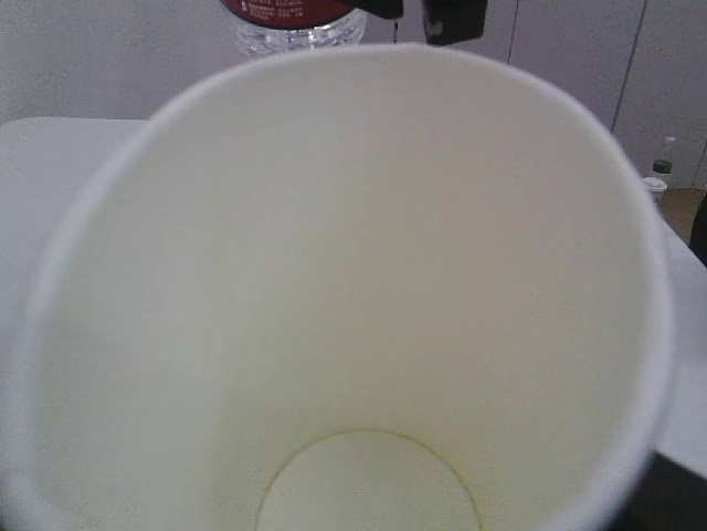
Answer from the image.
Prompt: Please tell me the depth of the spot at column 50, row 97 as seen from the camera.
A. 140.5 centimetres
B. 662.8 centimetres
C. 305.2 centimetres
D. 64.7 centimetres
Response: D.

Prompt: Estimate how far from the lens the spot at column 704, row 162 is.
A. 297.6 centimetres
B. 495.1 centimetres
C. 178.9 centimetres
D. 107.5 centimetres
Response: C.

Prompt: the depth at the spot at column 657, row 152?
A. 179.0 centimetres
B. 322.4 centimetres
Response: A.

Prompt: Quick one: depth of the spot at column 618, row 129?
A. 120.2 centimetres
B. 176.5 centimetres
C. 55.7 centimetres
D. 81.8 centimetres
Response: B.

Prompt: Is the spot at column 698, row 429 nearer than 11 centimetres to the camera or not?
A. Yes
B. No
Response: B.

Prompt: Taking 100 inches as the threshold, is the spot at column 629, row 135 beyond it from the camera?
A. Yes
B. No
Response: B.

